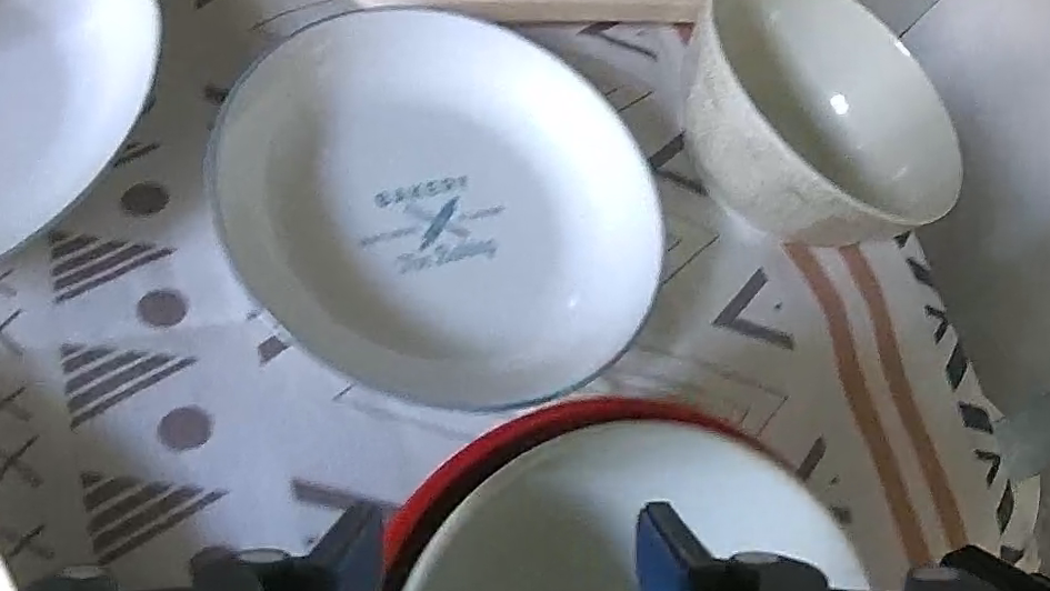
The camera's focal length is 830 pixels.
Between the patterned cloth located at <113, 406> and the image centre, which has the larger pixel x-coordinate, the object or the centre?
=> the centre
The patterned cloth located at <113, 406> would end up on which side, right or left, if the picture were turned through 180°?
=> right
